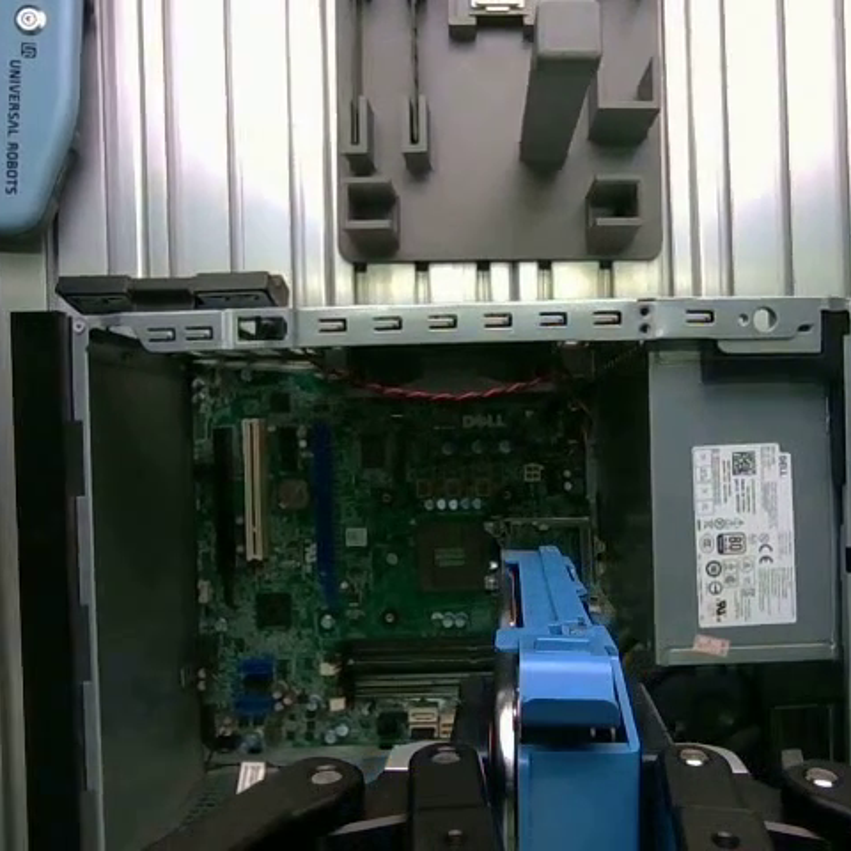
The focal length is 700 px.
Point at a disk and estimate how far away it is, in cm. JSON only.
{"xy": [550, 694], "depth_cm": 11.8}
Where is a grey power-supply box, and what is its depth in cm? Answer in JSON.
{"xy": [745, 534], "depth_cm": 29.9}
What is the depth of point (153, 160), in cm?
44.8
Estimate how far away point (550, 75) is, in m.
0.329
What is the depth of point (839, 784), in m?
0.102
